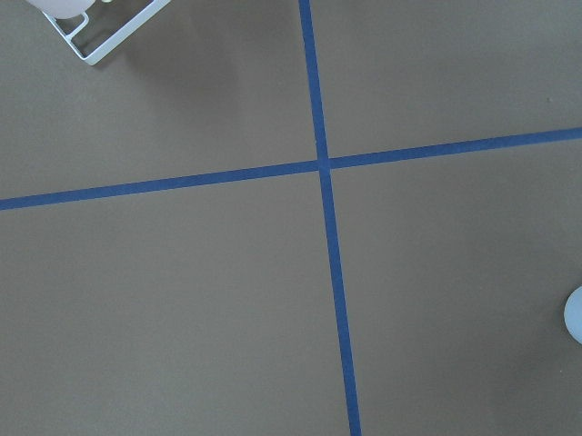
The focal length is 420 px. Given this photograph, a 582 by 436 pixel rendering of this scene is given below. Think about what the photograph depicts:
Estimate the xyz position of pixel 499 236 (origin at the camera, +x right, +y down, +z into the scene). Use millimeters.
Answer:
(184, 14, 374)

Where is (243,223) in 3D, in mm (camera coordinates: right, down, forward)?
(-44, 3, 386)

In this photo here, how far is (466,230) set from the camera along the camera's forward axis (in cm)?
37.6

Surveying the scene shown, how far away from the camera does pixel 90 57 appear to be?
0.388 metres

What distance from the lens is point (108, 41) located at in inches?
15.19

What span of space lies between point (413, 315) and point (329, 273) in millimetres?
83

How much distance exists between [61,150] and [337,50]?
0.273 metres

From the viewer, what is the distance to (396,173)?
0.380 metres

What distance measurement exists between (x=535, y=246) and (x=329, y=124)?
0.211m

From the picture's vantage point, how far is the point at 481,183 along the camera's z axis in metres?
0.376

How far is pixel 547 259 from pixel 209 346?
1.022 feet

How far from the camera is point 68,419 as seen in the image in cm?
39.2

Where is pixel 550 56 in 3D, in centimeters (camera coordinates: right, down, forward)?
(23.0, -14.6, 37.4)

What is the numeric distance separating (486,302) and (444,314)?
0.039 metres

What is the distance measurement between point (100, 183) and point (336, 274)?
23.3cm

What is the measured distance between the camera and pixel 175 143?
0.390 m

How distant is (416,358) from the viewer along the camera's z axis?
377 mm

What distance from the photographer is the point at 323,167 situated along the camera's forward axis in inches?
15.08
